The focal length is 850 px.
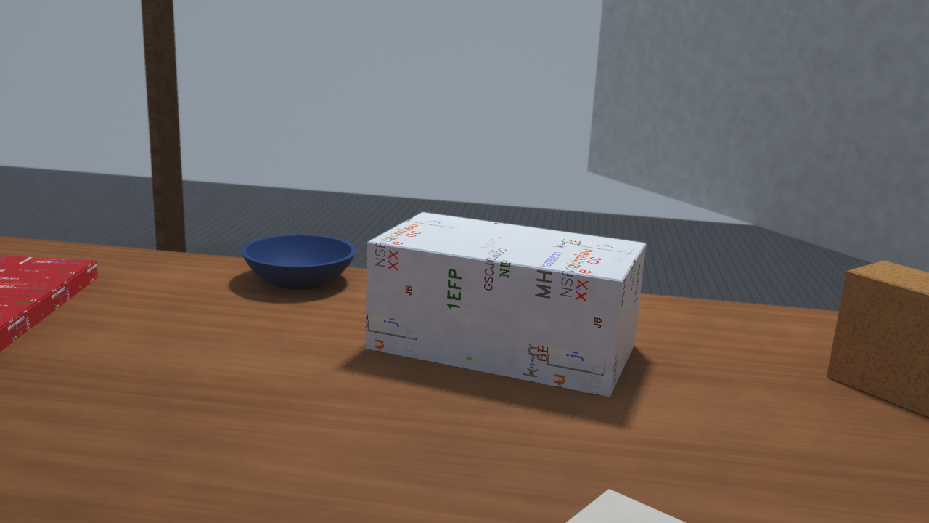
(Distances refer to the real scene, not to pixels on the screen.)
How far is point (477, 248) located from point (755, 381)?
6.60 inches

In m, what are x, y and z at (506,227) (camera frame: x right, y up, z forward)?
(0.025, 0.020, 0.502)

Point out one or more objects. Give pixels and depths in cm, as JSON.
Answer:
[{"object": "bowl", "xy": [298, 255], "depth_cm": 60.9}]

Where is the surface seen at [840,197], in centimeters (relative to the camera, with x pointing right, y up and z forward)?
(182.7, 31.2, 414.5)

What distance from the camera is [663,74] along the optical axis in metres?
5.13

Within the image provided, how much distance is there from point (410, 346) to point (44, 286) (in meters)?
0.23

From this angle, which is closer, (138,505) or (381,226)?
(138,505)

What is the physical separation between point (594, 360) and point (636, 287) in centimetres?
5.9

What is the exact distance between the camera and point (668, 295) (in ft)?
11.28

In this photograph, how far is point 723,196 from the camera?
481.0cm

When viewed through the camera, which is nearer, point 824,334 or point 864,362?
point 864,362

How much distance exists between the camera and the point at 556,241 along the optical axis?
18.83 inches

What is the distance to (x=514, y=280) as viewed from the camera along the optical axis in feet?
1.43

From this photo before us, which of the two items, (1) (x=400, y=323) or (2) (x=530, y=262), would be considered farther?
(1) (x=400, y=323)

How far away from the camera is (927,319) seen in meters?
0.42

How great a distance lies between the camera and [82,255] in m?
0.62

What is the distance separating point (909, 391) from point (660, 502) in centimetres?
17.6

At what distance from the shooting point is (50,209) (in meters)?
4.24
